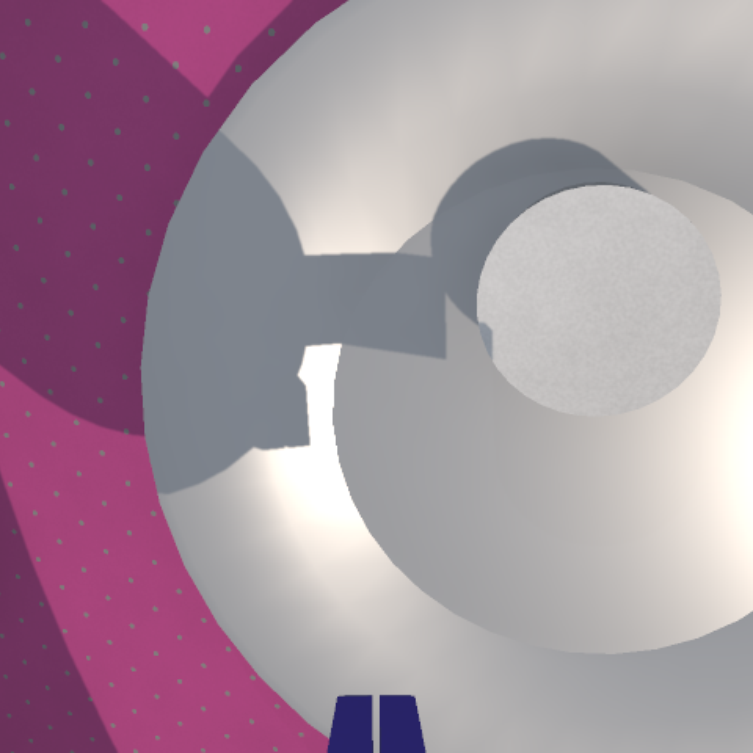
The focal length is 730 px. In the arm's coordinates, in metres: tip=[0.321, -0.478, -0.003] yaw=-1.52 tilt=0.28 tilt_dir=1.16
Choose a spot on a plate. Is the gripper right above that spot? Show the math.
Plate: pixel (485, 498)
Where the gripper would land: (445, 523)
Offset right in the image ≈ 0.010 m
Offset up in the image ≈ 0.007 m
Image right, in the arm's axes = (cos(yaw), sin(yaw)) = (cos(-1.52), sin(-1.52)) = (0.051, -0.999)
Image up, in the arm's axes = (-sin(yaw), cos(yaw)) = (0.999, 0.051)
Move = offset right × image right + offset up × image up = 0.010 × (0.051, -0.999) + 0.007 × (0.999, 0.051) = (0.008, -0.010) m
New position = tip + move = (0.321, -0.478) + (0.008, -0.010) = (0.329, -0.488) m
Distance to move = √(0.008² + (-0.010)²) = 0.013 m
Lined up (within 0.02 m)? 0.013 < 0.02, so yes
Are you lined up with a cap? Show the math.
Cap: pixel (598, 300)
Where the gripper would land: (445, 523)
Offset right in the image ≈ 0.031 m
Offset up in the image ≈ 0.060 m
Image right, in the arm's axes = (cos(yaw), sin(yaw)) = (cos(-1.52), sin(-1.52)) = (0.051, -0.999)
Image up, in the arm's axes = (-sin(yaw), cos(yaw)) = (0.999, 0.051)
Move = offset right × image right + offset up × image up = 0.031 × (0.051, -0.999) + 0.060 × (0.999, 0.051) = (0.062, -0.028) m
New position = tip + move = (0.321, -0.478) + (0.062, -0.028) = (0.383, -0.506) m
Distance to move = √(0.062² + (-0.028)²) = 0.068 m
Lined up (within 0.02 m)? 0.068 ≥ 0.02, so no
